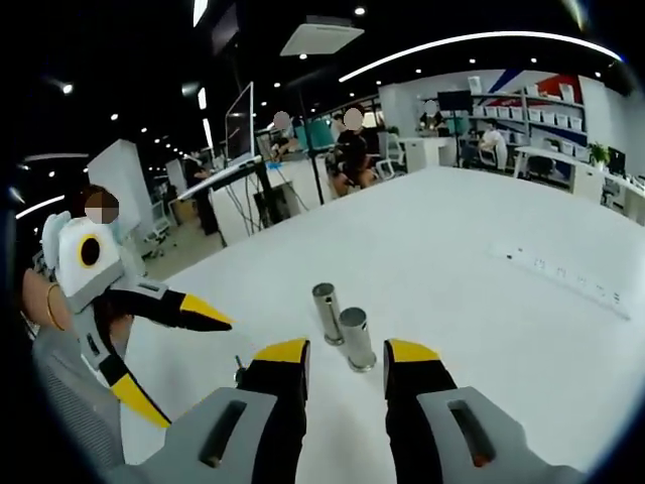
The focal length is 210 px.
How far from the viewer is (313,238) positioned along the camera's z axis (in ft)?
1.368

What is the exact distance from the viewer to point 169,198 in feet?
11.495

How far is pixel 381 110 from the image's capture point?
485.2 centimetres

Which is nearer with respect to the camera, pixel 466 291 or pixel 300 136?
pixel 466 291

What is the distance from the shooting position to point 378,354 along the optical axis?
0.575 ft

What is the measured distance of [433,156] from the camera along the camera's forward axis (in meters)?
2.943

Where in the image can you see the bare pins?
(327, 312)

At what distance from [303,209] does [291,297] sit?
190.8cm

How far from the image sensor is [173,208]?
11.856 feet

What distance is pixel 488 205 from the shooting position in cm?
40.4

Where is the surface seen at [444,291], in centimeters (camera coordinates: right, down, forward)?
(12.7, 5.4, 22.3)

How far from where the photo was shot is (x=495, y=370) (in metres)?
0.121

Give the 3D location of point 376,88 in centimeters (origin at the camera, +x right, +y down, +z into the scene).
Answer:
(108.3, -422.3, 451.8)

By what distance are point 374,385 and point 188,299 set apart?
172 millimetres

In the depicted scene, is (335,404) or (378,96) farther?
(378,96)

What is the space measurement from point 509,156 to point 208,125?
21.190 feet

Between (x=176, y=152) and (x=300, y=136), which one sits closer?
(x=300, y=136)

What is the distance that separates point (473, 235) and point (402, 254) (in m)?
0.138
